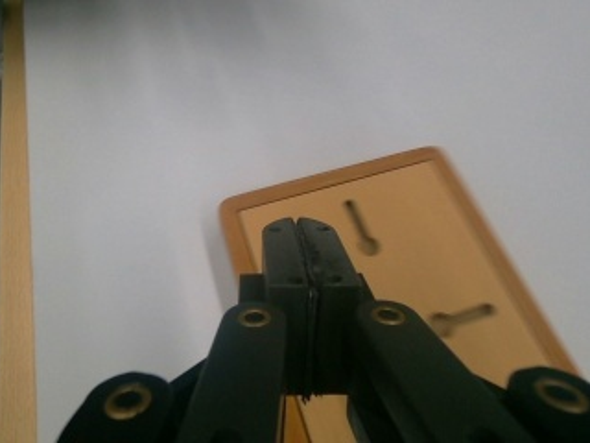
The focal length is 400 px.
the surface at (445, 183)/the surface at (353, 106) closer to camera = The surface at (445, 183)
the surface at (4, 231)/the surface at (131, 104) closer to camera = The surface at (4, 231)
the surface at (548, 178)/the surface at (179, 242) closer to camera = The surface at (179, 242)
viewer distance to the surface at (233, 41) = 276 mm
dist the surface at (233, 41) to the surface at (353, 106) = 97 mm
